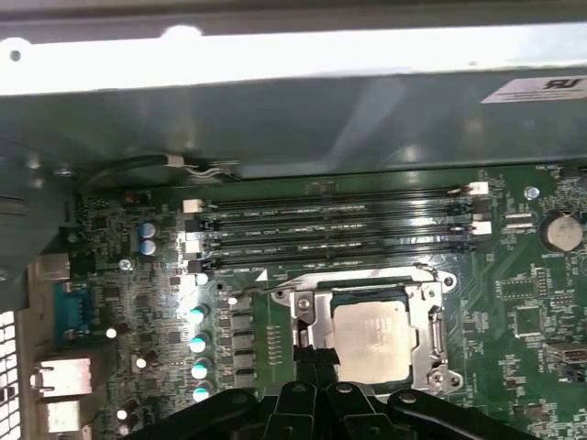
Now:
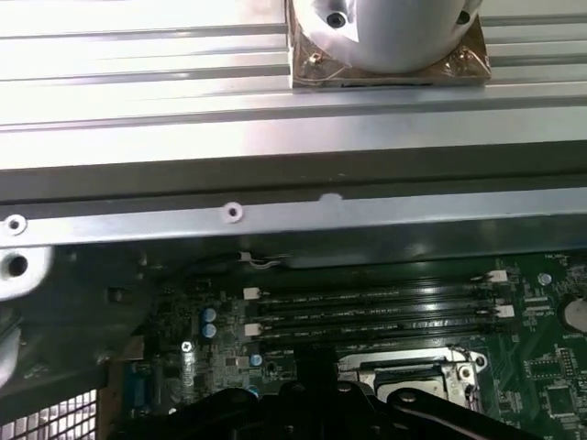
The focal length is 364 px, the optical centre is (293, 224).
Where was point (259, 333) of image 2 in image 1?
[202, 250]
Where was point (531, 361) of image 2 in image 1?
[504, 281]
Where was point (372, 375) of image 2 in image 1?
[329, 295]
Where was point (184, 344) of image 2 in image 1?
[123, 262]
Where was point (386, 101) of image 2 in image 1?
out of view
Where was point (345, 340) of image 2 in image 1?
[302, 258]
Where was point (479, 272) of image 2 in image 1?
[458, 184]
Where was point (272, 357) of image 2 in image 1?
[221, 275]
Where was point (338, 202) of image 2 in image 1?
[192, 41]
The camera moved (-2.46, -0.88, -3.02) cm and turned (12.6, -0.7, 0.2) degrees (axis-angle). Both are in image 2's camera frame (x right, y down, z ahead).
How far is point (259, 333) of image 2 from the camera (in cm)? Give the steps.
Same point in image 1: (202, 250)
Lens distortion: small
Without the rotation = (202, 250) rotated by (-12.6, 0.7, -0.2) degrees = (203, 333)
Parallax in x = 203 - 259 = -56 px
Pixels from centre = 203 - 293 = -90 px
Depth = (focal length · move right - pixels from centre · move ahead) / parallax = (364 · (-2.46) - (-90) · (-3.02)) / (-56) = (-895.44 - 271.8) / (-56) = -1167.24 / (-56) = 20.8 cm
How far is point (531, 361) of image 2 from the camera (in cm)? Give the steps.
Same point in image 1: (504, 281)
Lens distortion: small
Without the rotation = (504, 281) rotated by (-12.6, 0.7, -0.2) degrees = (524, 367)
Parallax in x = 524 - 531 = -7 px, too small to triangulate
Depth ≈ 22.2 cm
